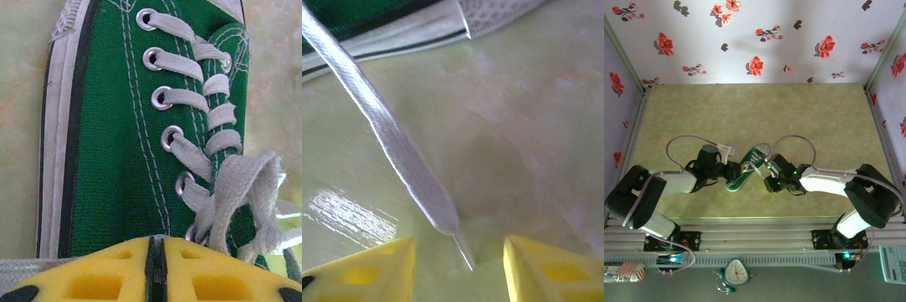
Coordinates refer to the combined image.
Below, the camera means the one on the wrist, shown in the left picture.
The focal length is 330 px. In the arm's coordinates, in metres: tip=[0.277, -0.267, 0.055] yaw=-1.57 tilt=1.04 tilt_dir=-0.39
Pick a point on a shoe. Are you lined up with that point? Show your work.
Shoe: at (112, 139)
Going straight down, the gripper lands at: (157, 233)
Gap right in the picture ≈ -0.011 m
Gap up in the picture ≈ 0.032 m
Picture right, in the arm's axes = (cos(yaw), sin(yaw)) = (cos(-1.57), sin(-1.57)) = (0.001, -1.000)
Picture up, in the arm's axes = (-sin(yaw), cos(yaw)) = (1.000, 0.001)
Move = gap right · picture right + gap up · picture up = -0.011 · (0.001, -1.000) + 0.032 · (1.000, 0.001) = (0.032, 0.011) m
New position = tip + move = (0.277, -0.267) + (0.032, 0.011) = (0.309, -0.256) m
Distance to move = √(0.032² + 0.011²) = 0.034 m
Lined up (within 0.02 m)? 0.034 ≥ 0.02, so no
